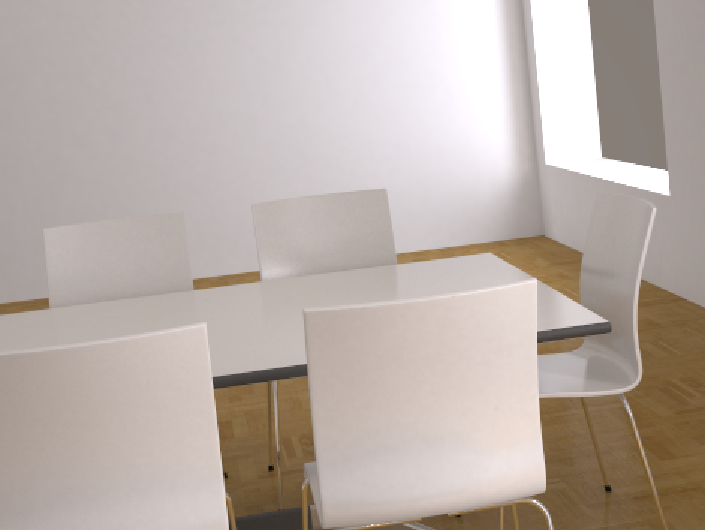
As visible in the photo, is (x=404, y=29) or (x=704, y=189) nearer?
(x=704, y=189)

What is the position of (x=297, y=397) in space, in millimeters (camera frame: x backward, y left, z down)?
(-5649, 229, 550)

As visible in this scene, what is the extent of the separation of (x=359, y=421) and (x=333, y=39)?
6.47 m

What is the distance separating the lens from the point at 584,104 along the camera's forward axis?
8974 mm

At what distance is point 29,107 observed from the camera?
8721mm

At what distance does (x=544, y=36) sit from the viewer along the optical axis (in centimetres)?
887

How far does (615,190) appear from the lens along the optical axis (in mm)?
7572

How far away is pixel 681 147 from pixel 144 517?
442 cm

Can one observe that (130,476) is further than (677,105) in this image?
No

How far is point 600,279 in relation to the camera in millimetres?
3841

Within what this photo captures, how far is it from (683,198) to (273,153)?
330 centimetres

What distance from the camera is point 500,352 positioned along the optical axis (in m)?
2.70

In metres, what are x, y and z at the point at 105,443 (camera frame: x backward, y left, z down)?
(-2.63, 0.47, 0.34)

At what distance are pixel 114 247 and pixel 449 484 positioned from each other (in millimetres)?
2141

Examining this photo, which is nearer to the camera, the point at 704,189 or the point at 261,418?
the point at 261,418

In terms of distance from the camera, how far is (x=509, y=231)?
9.27m

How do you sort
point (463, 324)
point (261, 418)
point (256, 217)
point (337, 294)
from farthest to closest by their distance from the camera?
point (261, 418) → point (256, 217) → point (337, 294) → point (463, 324)

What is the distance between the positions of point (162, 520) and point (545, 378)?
1.36m

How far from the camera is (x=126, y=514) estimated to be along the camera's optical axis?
2672 millimetres

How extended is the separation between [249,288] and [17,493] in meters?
1.57

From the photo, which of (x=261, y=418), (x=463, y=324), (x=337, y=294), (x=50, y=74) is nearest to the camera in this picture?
(x=463, y=324)

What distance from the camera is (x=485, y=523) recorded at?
397 cm

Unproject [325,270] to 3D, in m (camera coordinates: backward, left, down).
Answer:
(-4.62, 0.09, 0.02)
